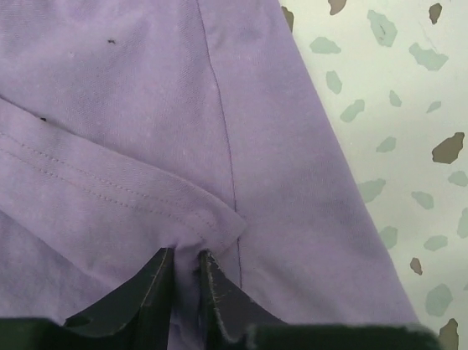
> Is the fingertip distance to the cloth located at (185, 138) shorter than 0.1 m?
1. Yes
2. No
1. Yes
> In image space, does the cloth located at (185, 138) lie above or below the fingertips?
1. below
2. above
2. above
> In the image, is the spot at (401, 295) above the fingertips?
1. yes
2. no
2. no
